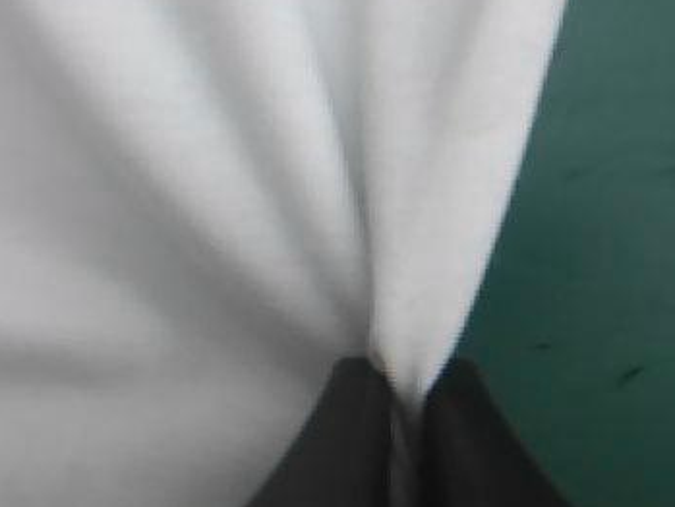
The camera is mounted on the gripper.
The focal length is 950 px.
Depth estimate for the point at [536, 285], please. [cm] The depth is 19.5 centimetres.
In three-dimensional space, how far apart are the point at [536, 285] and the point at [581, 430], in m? Close to 0.033 metres.
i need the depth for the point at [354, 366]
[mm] Approximately 117 millimetres.
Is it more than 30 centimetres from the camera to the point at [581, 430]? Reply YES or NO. NO
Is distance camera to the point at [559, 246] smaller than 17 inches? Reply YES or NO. YES
